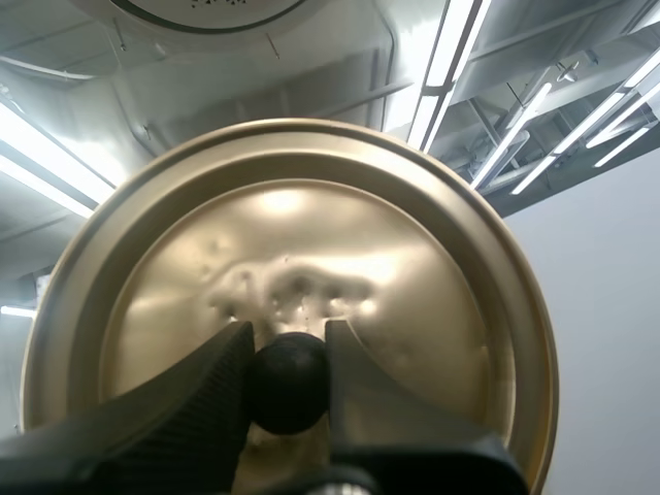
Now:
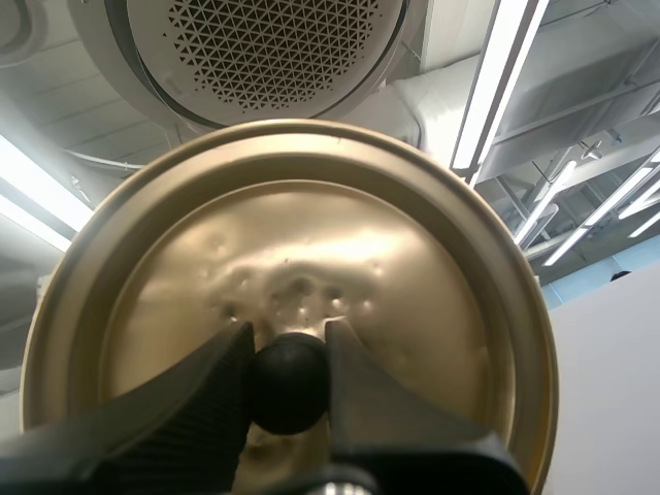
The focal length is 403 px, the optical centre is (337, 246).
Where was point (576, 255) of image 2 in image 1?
[542, 184]
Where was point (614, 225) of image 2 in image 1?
[581, 154]
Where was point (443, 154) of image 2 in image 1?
[417, 69]
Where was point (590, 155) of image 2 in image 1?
[566, 77]
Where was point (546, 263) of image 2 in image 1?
[513, 192]
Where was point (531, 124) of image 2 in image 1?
[510, 39]
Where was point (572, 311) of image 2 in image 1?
[539, 212]
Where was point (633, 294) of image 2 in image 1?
[601, 194]
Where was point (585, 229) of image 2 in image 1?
[553, 157]
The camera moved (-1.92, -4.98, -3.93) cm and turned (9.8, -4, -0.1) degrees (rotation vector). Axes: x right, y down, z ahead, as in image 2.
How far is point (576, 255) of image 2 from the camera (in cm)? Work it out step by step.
Match in image 1: (542, 184)
Lens distortion: small
With the camera's turn undone = (542, 184) rotated by (-9.8, 4, 0.1) degrees = (576, 253)
Parallax in y = 253 - 255 = -2 px, too small to triangulate
Estimated depth ≈ 551.5 cm
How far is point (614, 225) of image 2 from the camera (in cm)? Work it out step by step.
Match in image 1: (581, 154)
Lens distortion: small
With the camera's turn undone = (581, 154) rotated by (-9.8, 4, 0.1) degrees = (615, 222)
Parallax in y = 222 - 225 = -3 px, too small to triangulate
Estimated depth ≈ 549.0 cm
